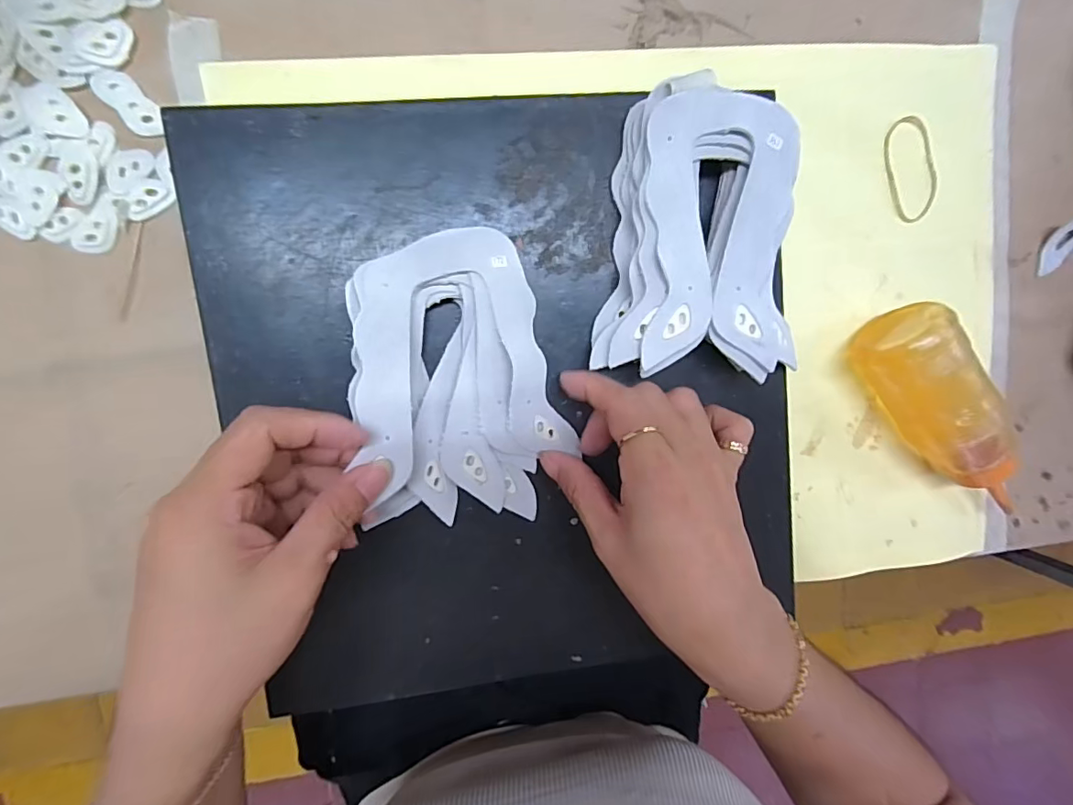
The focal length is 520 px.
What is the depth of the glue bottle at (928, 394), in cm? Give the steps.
Edge pixels: (888, 312), (1008, 510)
Actual size ≈ 13.6 cm
Size in pixels = √((1008 − 888)² + (510 − 312)²) = 232 px
Depth = focal length × actual size / size in pixels = 520 × 13.6 / 232 = 30.5 cm
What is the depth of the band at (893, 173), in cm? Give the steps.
Edge pixels: (899, 118), (921, 220)
Actual size ≈ 6.2 cm
Size in pixels = √((921 − 899)² + (220 − 118)²) = 104 px
Depth = focal length × actual size / size in pixels = 520 × 6.2 / 104 = 31.0 cm
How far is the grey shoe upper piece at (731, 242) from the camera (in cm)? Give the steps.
Edge pixels: (745, 92), (740, 369)
Actual size ≈ 13.4 cm
Size in pixels = √((745 − 740)² + (369 − 92)²) = 277 px
Depth = focal length × actual size / size in pixels = 520 × 13.4 / 277 = 25.2 cm
